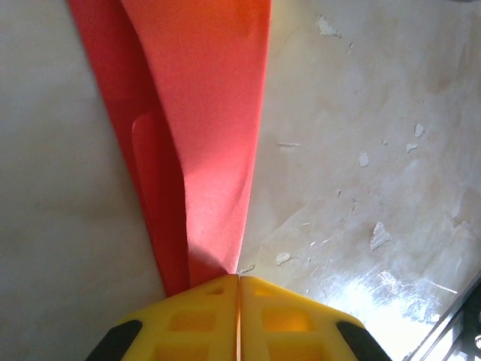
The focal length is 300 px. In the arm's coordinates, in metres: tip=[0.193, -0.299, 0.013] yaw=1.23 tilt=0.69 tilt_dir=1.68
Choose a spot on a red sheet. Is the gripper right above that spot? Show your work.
Red sheet: at (179, 64)
Going straight down, the gripper lands at: (233, 287)
Error right in the image: about -0.019 m
Error up in the image: about 0.065 m
Image right, in the arm's axes = (cos(yaw), sin(yaw)) = (cos(1.23), sin(1.23)) = (0.334, 0.942)
Image up, in the arm's axes = (-sin(yaw), cos(yaw)) = (-0.942, 0.334)
Move = error right * image right + error up * image up = -0.019 * (0.334, 0.942) + 0.065 * (-0.942, 0.334) = (-0.068, 0.004) m
Goal = tip + move = (0.193, -0.299) + (-0.068, 0.004) = (0.125, -0.295) m
Length of the move = sqrt((-0.068)^2 + 0.004^2) = 0.068 m
Lined up (within 0.02 m)? 0.068 >= 0.02, so no
